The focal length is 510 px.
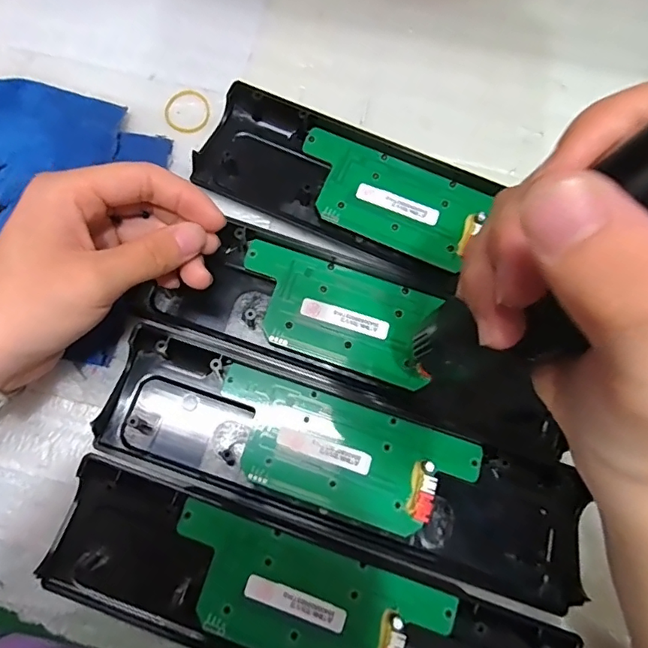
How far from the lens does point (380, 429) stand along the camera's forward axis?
0.900 ft

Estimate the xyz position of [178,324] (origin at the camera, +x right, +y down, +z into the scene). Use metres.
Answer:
(-0.083, 0.000, 0.281)

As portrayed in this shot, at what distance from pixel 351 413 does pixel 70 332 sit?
0.480ft

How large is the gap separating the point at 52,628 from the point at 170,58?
1.107 feet

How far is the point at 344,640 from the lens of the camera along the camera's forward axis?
9.83 inches

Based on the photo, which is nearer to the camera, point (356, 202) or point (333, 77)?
point (356, 202)

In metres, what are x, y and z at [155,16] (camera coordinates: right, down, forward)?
(-0.113, -0.208, 0.322)

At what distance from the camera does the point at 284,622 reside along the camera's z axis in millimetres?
248

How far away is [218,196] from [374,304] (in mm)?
114

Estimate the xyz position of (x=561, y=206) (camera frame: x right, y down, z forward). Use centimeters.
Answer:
(4.6, -2.3, 10.5)

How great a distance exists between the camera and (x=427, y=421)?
0.279 m

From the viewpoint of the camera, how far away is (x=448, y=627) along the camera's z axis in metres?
0.256

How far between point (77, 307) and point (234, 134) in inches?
6.36

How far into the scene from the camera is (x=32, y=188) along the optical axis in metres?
0.201

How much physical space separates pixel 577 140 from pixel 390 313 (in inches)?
6.72

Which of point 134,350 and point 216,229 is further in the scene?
point 134,350

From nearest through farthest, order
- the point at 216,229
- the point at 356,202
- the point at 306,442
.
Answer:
the point at 216,229 → the point at 306,442 → the point at 356,202

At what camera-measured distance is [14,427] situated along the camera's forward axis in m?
0.256

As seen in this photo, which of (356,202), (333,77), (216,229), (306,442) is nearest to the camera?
(216,229)

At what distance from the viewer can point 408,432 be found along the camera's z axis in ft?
0.904

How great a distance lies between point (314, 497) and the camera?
0.262 m

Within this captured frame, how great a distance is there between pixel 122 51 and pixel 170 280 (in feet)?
0.596

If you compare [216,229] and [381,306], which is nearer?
[216,229]
